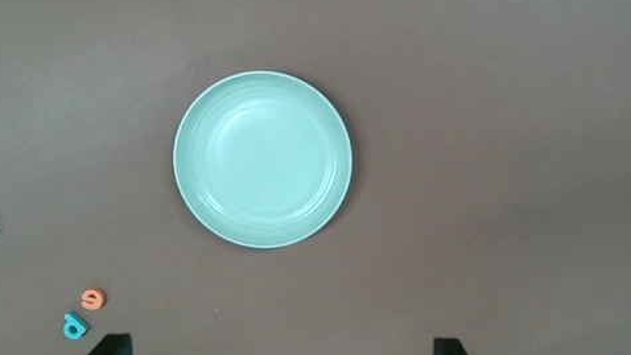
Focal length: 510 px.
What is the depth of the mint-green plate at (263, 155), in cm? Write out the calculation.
Actual span: about 20.0 cm
Edges: (173, 159), (351, 159)
Span in the image = 351 - 173 = 178 px
Distance from the camera = focal length * actual span / span in the image = 510 * 20.0 / 178 = 57.3 cm
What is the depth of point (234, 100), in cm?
57.7
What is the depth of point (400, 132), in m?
0.585
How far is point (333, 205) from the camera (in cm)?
57.9
